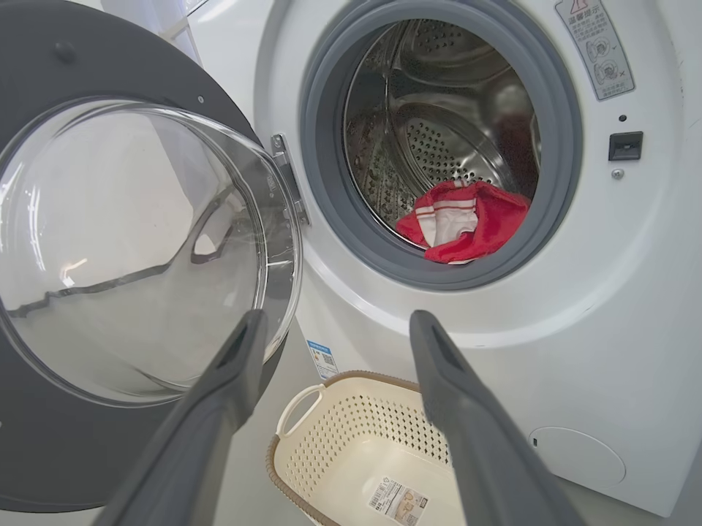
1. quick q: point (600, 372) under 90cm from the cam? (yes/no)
Yes
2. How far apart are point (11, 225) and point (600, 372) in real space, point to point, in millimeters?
507
